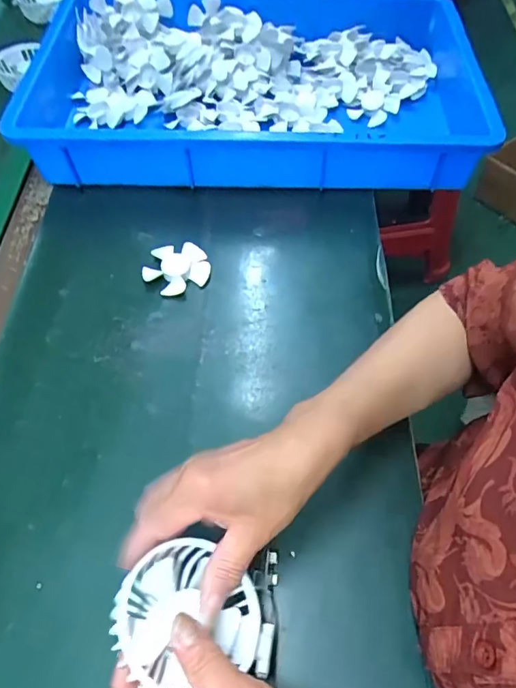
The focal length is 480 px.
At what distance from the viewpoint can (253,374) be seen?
47.1 centimetres

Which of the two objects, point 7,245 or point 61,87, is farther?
point 61,87

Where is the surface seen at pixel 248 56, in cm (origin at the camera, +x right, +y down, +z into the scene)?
(-1.2, -41.4, 73.1)

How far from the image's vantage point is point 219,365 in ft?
1.56

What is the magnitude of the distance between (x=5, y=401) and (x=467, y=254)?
4.845 ft

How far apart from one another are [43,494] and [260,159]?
0.42m

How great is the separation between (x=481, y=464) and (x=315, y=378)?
210 millimetres

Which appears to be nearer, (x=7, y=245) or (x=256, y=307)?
(x=256, y=307)

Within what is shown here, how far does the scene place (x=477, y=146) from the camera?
0.54 meters

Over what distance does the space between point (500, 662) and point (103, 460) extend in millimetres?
327

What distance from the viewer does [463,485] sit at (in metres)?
0.29

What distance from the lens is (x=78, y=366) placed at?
480 mm

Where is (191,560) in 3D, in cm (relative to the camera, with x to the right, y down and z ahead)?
(-4.4, 14.4, 31.1)

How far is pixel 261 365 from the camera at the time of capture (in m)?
0.48

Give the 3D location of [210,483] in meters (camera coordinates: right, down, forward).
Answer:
(-0.028, 0.084, 0.284)

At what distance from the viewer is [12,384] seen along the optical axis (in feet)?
1.53

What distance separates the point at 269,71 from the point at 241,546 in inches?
27.32

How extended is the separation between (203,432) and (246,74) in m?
0.54

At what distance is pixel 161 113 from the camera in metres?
0.69

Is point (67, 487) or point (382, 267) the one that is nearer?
point (67, 487)

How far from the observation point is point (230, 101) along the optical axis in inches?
27.68

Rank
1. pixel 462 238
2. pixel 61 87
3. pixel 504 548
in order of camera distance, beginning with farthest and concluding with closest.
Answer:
pixel 462 238, pixel 61 87, pixel 504 548

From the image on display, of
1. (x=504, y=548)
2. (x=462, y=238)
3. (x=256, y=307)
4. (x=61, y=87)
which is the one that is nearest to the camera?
(x=504, y=548)
